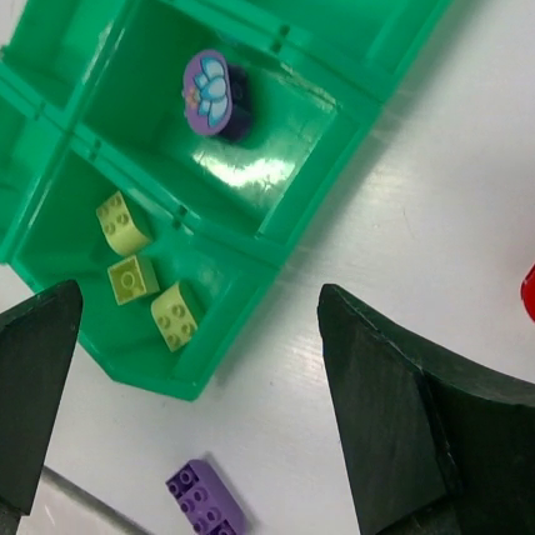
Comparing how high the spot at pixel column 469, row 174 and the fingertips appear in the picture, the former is higher.
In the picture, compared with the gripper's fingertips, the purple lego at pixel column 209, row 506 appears lower.
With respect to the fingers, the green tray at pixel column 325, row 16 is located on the right.
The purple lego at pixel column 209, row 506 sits 28.3 centimeters from the gripper's fingertips.
